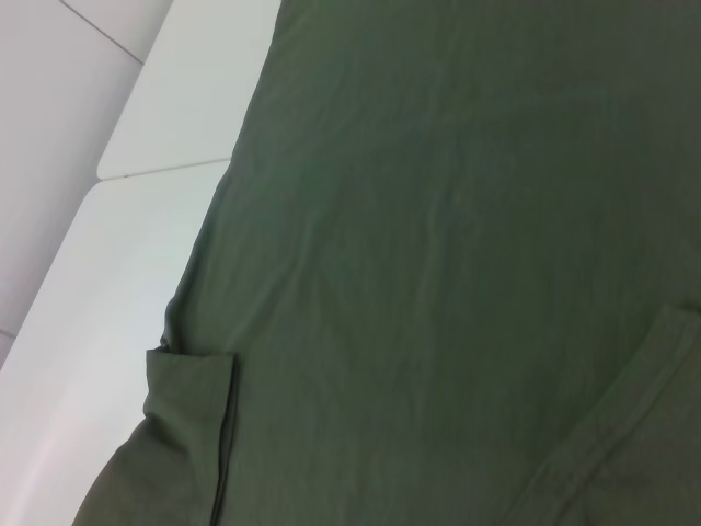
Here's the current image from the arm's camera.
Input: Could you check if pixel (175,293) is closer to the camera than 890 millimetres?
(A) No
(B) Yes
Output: B
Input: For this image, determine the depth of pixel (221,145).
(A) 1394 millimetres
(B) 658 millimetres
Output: B
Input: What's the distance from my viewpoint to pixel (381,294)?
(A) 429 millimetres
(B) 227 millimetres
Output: A
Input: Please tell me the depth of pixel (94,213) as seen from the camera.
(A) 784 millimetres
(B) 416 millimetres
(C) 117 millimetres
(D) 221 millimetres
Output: A
